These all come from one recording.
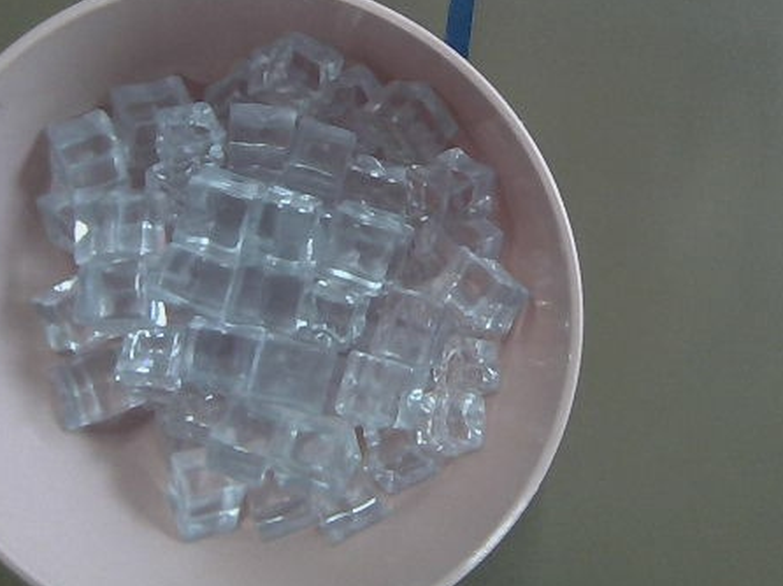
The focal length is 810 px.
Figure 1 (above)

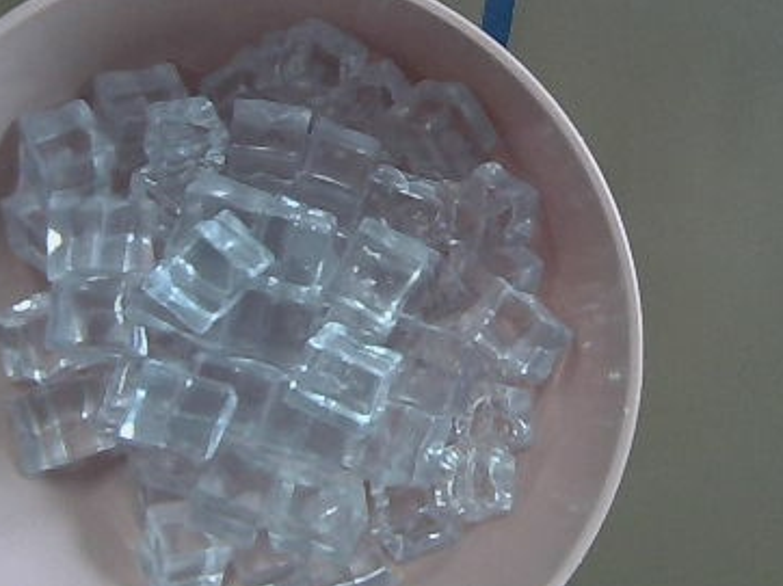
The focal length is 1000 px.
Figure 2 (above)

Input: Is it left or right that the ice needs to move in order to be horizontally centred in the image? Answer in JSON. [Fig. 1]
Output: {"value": "right"}
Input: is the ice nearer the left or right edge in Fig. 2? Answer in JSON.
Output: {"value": "left"}
